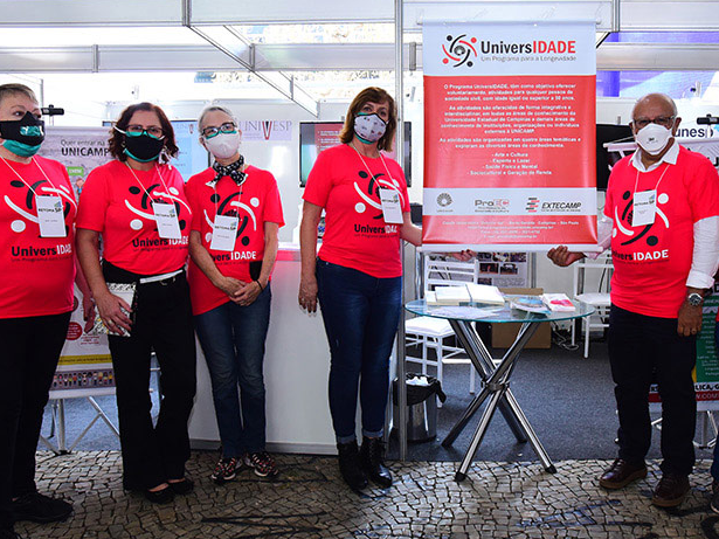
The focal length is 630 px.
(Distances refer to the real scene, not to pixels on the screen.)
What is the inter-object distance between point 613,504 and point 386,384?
43.6 inches

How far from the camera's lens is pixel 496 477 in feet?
9.65

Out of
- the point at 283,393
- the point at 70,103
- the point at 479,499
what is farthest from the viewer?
the point at 70,103

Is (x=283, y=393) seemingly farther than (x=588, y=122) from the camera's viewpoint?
Yes

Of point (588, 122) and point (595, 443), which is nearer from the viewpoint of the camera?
point (588, 122)

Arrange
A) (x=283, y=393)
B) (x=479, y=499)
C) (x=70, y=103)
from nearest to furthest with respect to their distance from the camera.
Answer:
(x=479, y=499)
(x=283, y=393)
(x=70, y=103)

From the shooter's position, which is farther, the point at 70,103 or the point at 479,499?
the point at 70,103

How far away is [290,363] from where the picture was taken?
130 inches

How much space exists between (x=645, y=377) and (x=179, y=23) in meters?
3.03

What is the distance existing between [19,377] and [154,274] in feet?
1.88

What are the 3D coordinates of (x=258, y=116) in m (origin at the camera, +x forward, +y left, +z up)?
(7.76, 1.19, 1.86)

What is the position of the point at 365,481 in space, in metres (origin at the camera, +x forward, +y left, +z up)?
(2.83, -0.04, -0.93)

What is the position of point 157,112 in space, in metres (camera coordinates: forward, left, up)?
(2.72, 0.83, 0.65)

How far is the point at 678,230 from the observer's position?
92.1 inches

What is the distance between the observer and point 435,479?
9.64 ft

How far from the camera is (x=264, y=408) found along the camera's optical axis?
3.09 metres

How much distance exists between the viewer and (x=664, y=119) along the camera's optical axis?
236 centimetres

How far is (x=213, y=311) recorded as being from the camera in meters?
2.85

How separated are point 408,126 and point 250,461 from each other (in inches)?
169

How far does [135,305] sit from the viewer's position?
2639mm

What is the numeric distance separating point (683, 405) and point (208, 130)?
2.31 metres

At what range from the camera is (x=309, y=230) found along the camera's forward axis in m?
2.78

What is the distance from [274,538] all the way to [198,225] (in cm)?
132
